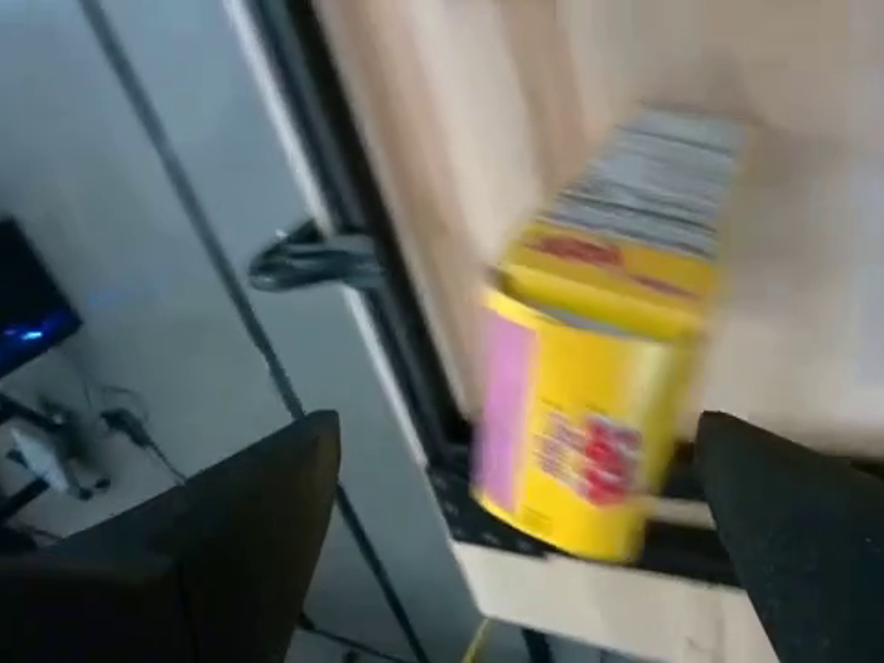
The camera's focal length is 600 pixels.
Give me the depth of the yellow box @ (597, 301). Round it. 0.11 m
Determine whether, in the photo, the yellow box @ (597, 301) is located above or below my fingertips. above
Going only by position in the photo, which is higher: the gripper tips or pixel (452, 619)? the gripper tips
